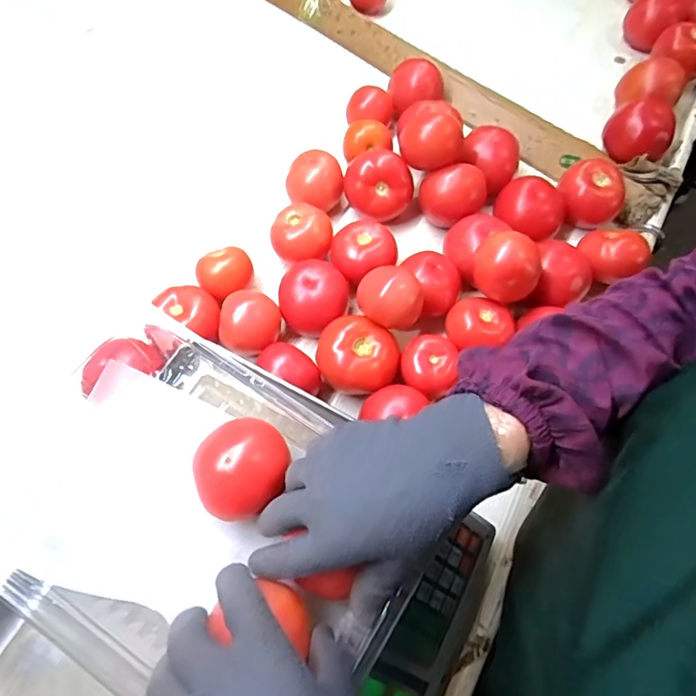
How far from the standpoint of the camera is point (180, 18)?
0.790 meters

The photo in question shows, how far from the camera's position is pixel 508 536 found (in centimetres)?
46.7

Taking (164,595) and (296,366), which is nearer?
(164,595)

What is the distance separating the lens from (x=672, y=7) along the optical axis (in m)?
0.698

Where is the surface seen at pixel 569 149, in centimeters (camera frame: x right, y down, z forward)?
(29.1, -26.0, 64.4)

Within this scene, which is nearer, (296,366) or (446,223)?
(296,366)

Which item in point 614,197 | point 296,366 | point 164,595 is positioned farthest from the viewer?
point 614,197

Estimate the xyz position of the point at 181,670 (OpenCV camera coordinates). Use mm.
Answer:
(-81, 158, 251)

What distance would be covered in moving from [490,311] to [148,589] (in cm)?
38.1

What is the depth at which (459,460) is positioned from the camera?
265mm

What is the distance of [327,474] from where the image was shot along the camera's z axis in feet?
0.960

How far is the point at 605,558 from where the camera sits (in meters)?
0.241

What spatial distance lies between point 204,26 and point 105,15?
14.1cm

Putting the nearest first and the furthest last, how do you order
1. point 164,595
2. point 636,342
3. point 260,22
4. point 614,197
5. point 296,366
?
point 636,342 → point 164,595 → point 296,366 → point 614,197 → point 260,22

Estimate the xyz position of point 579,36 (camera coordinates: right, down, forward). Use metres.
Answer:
(0.363, -0.490, 0.769)

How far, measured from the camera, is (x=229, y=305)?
505 mm

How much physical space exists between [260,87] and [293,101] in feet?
0.181

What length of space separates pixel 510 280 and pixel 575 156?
0.272 meters

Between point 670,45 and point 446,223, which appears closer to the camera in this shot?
point 446,223

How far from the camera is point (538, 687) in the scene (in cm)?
25.1

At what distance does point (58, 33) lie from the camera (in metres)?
0.743

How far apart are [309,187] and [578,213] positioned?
0.323 m

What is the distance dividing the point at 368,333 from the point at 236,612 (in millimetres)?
286
